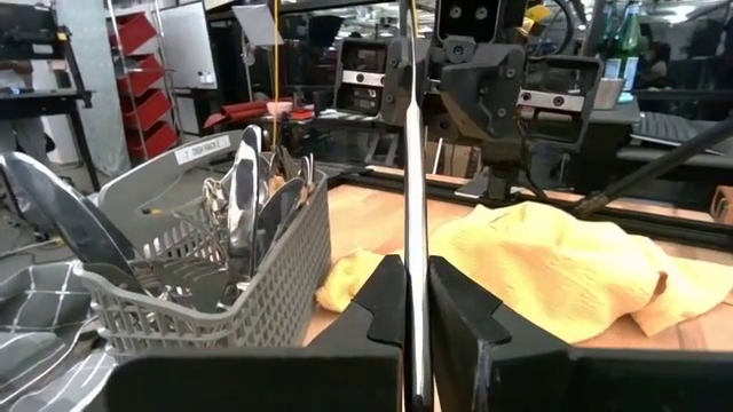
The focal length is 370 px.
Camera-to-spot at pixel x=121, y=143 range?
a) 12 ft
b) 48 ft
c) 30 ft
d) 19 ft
a
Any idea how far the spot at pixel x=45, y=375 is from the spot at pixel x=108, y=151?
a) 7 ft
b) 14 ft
b
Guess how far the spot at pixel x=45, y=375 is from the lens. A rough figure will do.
1 ft
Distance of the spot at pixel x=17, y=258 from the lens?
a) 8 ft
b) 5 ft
a
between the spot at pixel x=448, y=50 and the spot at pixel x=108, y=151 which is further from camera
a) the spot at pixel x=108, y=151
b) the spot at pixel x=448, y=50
a
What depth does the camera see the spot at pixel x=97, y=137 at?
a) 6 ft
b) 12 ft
b
